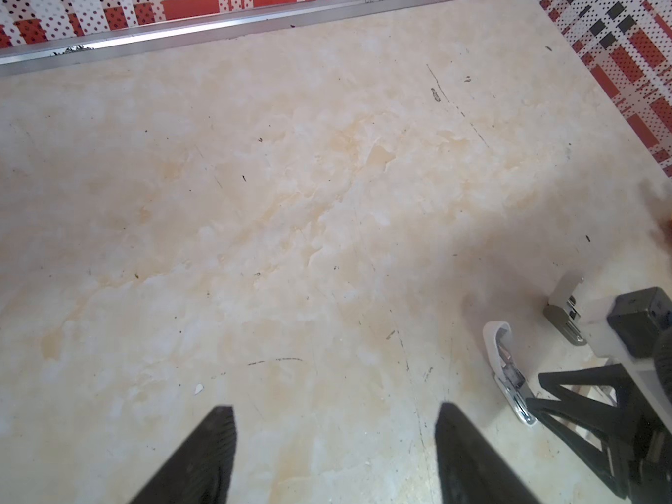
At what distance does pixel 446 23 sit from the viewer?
52.2 centimetres

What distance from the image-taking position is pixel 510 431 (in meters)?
0.350

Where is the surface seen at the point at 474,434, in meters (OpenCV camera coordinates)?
(0.033, 0.040, 0.082)

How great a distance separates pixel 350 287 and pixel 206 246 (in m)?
0.144

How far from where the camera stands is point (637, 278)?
477 millimetres

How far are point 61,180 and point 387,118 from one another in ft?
1.155

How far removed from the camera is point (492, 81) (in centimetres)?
51.2

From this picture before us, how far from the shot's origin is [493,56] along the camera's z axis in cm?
53.4

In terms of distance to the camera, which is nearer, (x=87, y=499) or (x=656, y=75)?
(x=87, y=499)

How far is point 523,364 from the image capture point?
37.8 cm

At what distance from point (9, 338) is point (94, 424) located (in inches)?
3.42

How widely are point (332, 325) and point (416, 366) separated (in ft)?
0.308

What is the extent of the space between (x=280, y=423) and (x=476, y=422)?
19.5cm

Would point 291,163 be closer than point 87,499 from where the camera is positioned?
No

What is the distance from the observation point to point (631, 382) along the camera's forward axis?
10.53 inches

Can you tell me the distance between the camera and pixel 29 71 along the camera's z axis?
0.309 m

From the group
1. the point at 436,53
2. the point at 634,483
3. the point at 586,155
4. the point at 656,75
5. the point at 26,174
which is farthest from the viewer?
the point at 656,75

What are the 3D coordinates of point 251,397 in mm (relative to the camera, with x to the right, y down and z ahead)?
(-71, 114, 288)

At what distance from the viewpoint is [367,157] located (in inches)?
15.62

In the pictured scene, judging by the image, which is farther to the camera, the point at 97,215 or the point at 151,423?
the point at 97,215

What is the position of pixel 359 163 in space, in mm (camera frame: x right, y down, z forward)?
(28, -99, 390)

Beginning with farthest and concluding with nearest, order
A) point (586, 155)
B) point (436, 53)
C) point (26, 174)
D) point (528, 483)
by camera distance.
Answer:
point (586, 155)
point (436, 53)
point (528, 483)
point (26, 174)

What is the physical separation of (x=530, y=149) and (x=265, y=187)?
399mm
